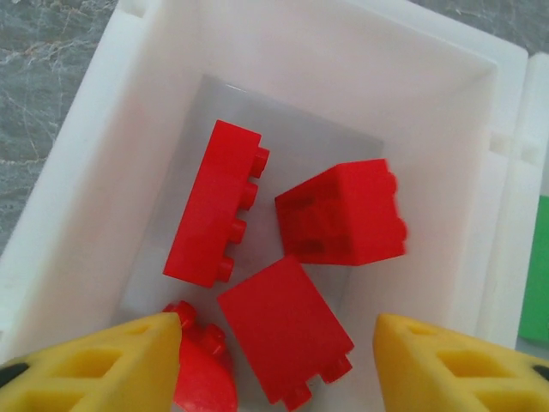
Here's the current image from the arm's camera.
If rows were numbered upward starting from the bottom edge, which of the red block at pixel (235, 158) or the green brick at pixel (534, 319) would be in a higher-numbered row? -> the red block
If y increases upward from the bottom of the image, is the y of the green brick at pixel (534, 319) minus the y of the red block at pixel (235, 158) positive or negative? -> negative
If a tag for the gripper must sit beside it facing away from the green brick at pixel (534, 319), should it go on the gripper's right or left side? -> left
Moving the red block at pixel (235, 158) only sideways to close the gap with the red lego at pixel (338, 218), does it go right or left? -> right
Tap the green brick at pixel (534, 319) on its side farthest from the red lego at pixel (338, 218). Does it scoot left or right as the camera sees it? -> left
